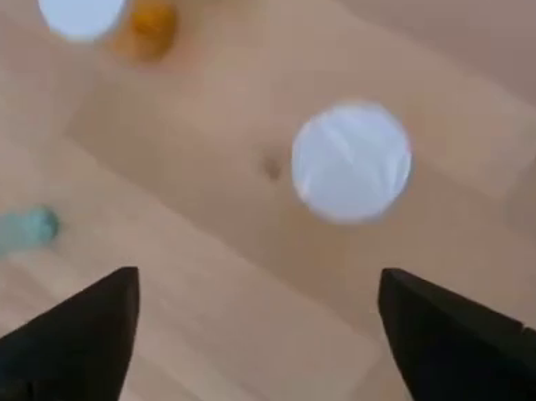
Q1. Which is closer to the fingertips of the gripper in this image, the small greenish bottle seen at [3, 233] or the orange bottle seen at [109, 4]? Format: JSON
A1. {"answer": "orange bottle"}

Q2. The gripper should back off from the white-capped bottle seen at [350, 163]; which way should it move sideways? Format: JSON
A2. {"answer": "left"}

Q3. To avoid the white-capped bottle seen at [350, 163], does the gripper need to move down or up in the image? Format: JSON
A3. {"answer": "down"}

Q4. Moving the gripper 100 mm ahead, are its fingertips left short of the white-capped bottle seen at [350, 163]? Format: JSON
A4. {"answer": false}

